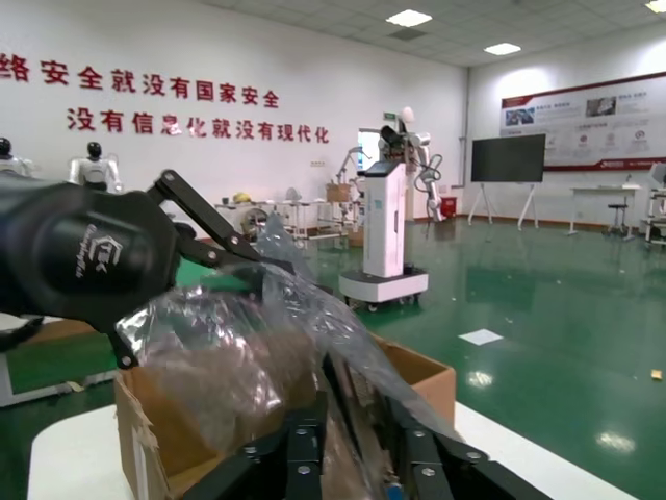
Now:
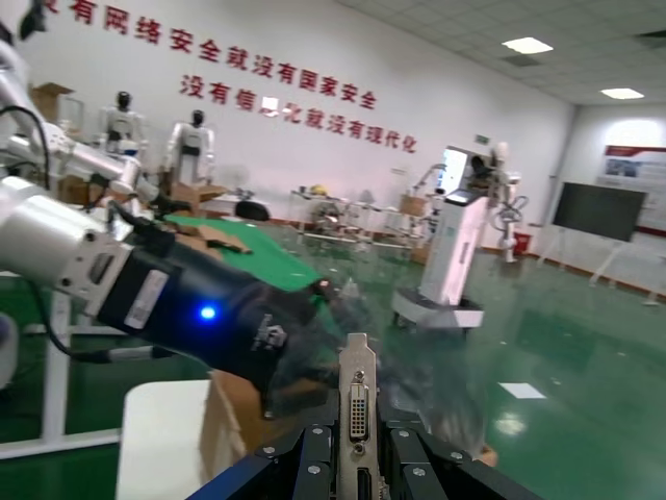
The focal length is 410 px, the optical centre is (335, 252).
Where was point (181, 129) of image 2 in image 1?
[79, 166]
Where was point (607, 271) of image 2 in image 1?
[528, 213]
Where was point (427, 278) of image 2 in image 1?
[367, 255]
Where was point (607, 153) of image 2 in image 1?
[503, 106]
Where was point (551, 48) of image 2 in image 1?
[430, 17]
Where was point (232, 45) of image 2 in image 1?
[114, 68]
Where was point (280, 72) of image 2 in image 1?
[173, 87]
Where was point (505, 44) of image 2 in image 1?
[389, 20]
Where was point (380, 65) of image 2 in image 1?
[274, 62]
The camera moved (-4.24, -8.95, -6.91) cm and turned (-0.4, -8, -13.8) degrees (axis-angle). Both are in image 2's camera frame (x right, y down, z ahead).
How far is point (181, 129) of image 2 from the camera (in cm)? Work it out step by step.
Same point in image 1: (79, 166)
Lens distortion: small
Corrected for the turn = (79, 166) rotated by (0.4, 8, 13.8) degrees = (177, 121)
Disparity in y = 121 - 129 = -8 px, too small to triangulate
Depth by eye ≈ 549.0 cm
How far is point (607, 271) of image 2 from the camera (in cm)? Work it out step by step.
Same point in image 1: (528, 213)
Lens distortion: small
Corrected for the turn = (528, 213) rotated by (0.4, 8, 13.8) degrees = (608, 265)
Disparity in y = 265 - 271 = -6 px, too small to triangulate
Depth by eye ≈ 687.7 cm
